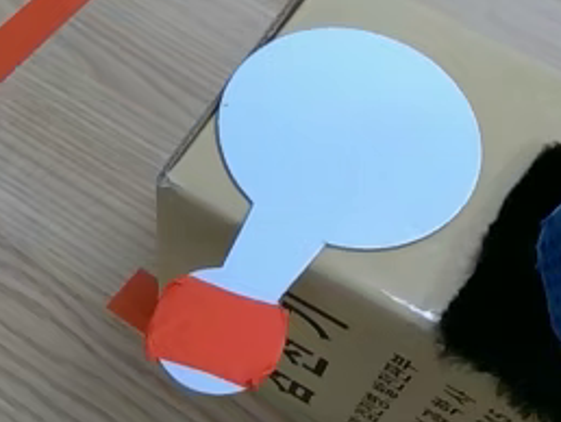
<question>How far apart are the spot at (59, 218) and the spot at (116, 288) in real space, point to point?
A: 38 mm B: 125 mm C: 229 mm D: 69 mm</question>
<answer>A</answer>
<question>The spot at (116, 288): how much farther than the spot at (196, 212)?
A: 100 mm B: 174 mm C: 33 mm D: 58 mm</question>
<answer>A</answer>
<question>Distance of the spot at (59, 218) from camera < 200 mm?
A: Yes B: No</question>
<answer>B</answer>
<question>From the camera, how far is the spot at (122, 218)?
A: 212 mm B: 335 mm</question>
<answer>B</answer>
